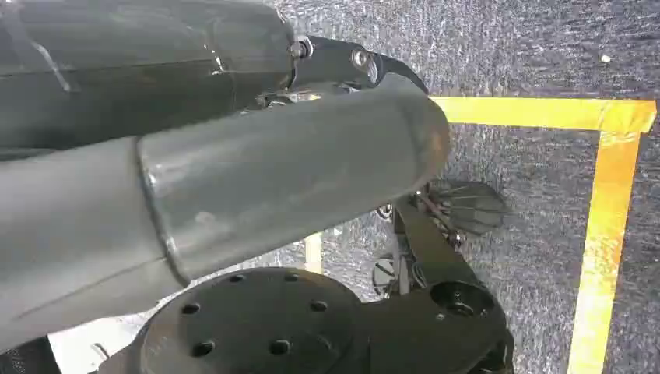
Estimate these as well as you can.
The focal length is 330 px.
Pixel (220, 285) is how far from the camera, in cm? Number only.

18.8

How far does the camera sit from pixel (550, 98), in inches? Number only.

20.2

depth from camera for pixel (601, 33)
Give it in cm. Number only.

46.7

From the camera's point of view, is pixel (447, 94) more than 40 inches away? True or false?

false

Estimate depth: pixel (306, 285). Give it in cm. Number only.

19.0

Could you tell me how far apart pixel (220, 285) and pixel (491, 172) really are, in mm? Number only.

522

